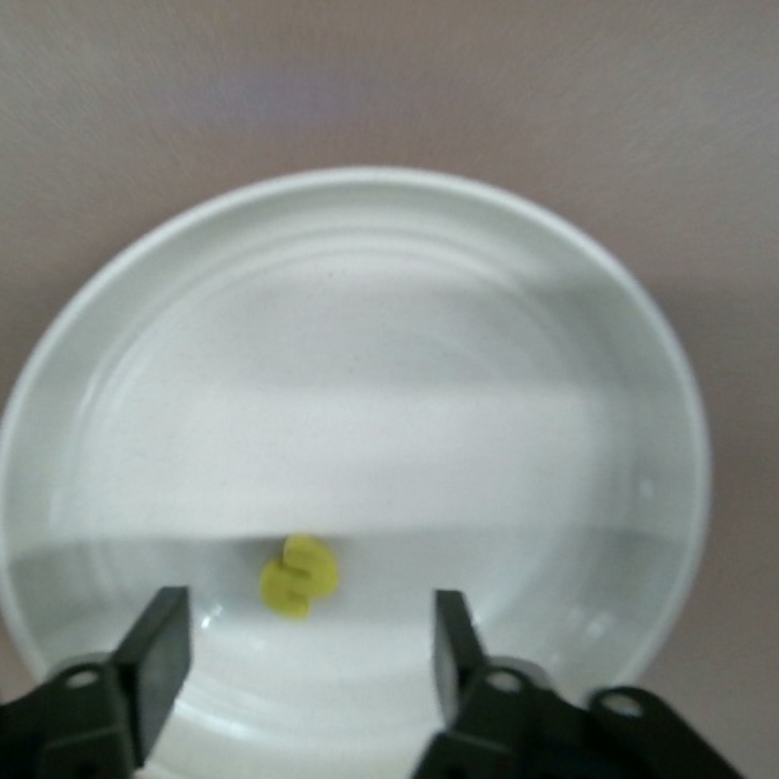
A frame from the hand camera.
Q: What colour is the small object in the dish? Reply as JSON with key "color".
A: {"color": "yellow"}
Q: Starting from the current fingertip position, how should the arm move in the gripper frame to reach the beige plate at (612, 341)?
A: Go 8.3 cm right, 7.2 cm up and 2.0 cm forward.
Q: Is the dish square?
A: No, it's round.
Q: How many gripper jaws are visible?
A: Two.
